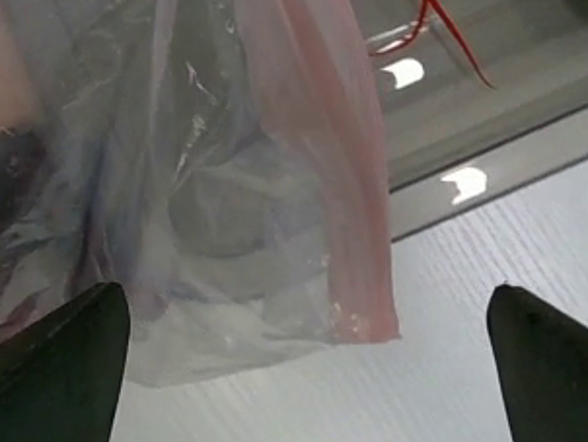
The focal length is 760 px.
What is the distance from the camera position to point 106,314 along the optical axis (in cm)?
13.8

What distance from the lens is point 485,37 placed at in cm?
30.7

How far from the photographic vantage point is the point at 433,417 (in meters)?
0.326

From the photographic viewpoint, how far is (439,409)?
325mm

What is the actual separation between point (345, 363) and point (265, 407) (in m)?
0.040

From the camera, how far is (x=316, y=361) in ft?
1.074

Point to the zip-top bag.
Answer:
(88, 88)

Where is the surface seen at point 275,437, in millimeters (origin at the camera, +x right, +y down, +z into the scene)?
(-8, 94, 332)

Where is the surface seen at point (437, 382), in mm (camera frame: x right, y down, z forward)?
(62, 69, 324)

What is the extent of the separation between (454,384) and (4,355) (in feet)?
0.811

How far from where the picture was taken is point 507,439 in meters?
0.324

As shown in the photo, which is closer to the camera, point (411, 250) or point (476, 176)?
point (476, 176)

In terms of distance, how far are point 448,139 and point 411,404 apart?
0.114 m

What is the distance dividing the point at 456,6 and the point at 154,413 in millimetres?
216

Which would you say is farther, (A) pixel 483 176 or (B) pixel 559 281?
(B) pixel 559 281

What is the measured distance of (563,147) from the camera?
22.8cm

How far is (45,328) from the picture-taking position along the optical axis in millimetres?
121
